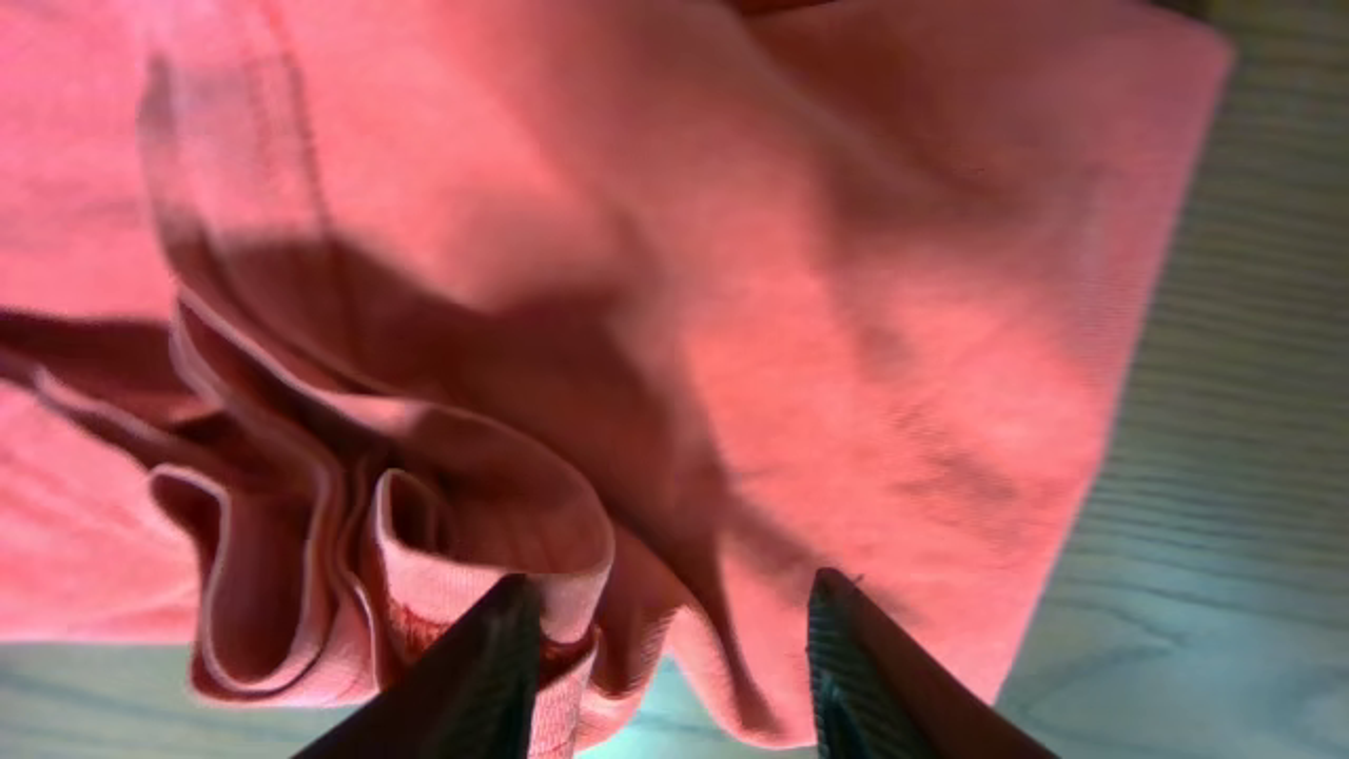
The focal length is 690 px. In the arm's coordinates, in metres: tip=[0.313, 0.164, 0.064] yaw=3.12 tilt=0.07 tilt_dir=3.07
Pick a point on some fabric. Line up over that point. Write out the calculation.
Fabric: at (612, 296)
Spot straight below the gripper: (647, 408)
Offset right in the image: about -0.008 m
Offset up in the image: about 0.027 m
Image right, in the arm's axes = (cos(yaw), sin(yaw)) = (cos(3.12), sin(3.12)) = (-1.000, 0.022)
Image up, in the arm's axes = (-sin(yaw), cos(yaw)) = (-0.022, -1.000)
Move = offset right * image right + offset up * image up = -0.008 * (-1.000, 0.022) + 0.027 * (-0.022, -1.000) = (0.007, -0.027) m
Target = tip + move = (0.313, 0.164) + (0.007, -0.027) = (0.320, 0.137) m
Distance to move = sqrt(0.007^2 + (-0.027)^2) = 0.028 m
Lined up already (within 0.02 m)? 0.028 >= 0.02, so no
